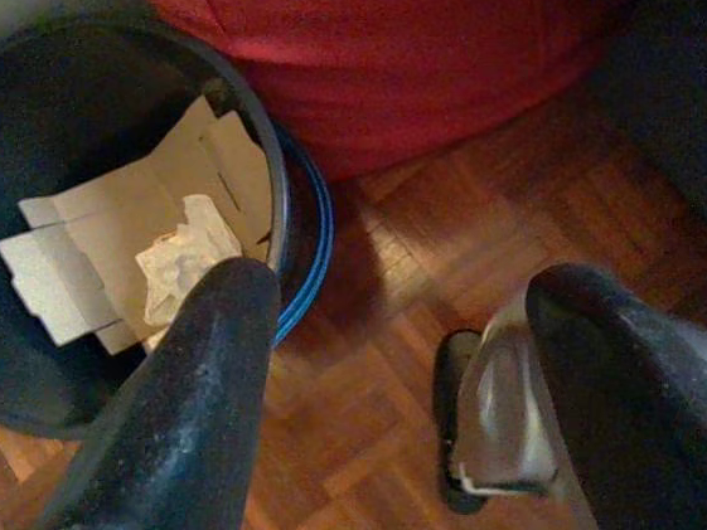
what is distance of pixel <287, 480> to the camera
60.2 cm
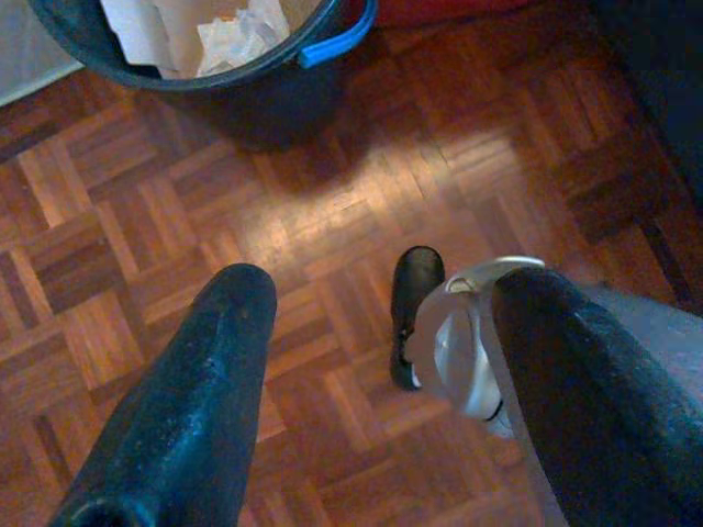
what is distance of the wooden floor at <331, 220> to the camera
64.1 cm
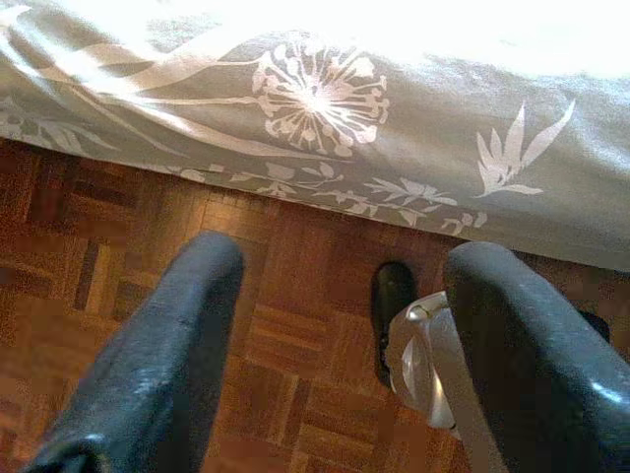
what is distance of the wood floor at <129, 296> to the camera
71.0 cm
